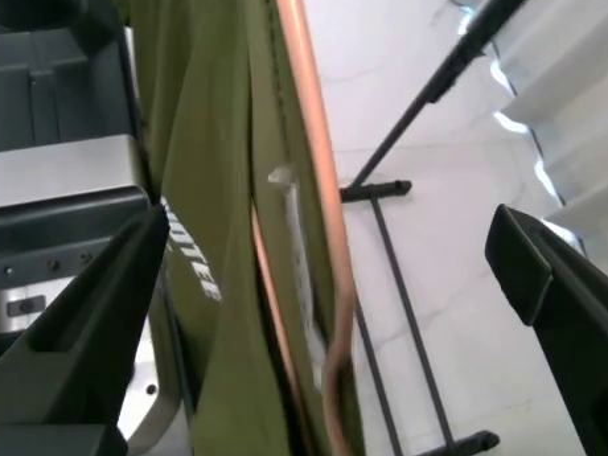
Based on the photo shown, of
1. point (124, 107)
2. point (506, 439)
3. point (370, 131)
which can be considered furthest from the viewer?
point (370, 131)

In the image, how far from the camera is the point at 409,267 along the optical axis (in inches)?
48.32

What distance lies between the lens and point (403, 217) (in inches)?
50.49

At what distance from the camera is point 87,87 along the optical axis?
37.8 centimetres

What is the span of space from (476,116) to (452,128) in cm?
12.1

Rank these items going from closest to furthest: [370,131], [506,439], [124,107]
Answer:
[124,107], [506,439], [370,131]

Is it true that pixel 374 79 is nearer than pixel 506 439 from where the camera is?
No

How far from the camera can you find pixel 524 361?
121.6 centimetres

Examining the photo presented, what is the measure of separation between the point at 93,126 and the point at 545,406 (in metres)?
1.319

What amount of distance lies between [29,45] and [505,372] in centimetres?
127.9

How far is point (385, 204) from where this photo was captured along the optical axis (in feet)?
4.201

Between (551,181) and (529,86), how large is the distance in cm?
32.9

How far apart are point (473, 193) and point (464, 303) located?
370mm

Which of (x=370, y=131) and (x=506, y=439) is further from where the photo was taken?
(x=370, y=131)

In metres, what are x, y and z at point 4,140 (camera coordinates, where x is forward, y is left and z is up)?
(0.349, 0.249, 0.073)

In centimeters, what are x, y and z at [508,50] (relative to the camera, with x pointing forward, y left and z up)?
(156.5, -74.7, 64.8)

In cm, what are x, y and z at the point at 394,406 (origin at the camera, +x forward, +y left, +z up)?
(107.4, -22.8, -44.9)

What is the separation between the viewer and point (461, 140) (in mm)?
1448

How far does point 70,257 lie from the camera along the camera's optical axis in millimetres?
352

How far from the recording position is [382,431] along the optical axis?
1.044 metres

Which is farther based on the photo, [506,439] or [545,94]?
[545,94]

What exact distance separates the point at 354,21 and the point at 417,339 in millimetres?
1101

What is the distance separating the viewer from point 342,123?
4.412ft
